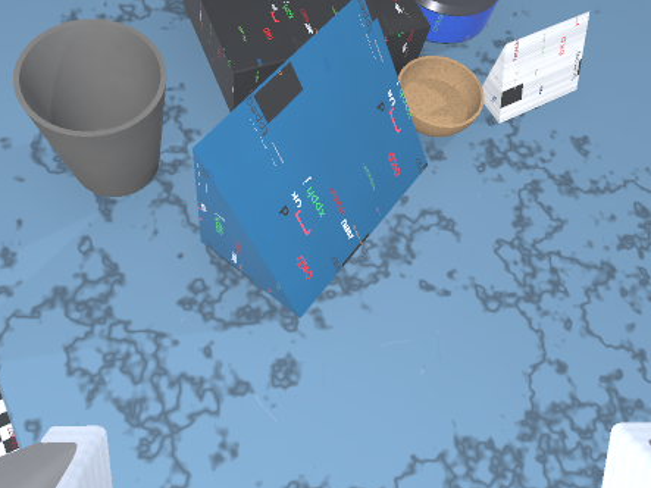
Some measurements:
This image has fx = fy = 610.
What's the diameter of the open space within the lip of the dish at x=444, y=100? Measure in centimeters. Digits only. 6
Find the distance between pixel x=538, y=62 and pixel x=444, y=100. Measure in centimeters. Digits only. 7
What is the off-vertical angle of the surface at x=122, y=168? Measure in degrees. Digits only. 8
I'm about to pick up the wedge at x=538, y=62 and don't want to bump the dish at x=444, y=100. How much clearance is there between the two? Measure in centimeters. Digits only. 1
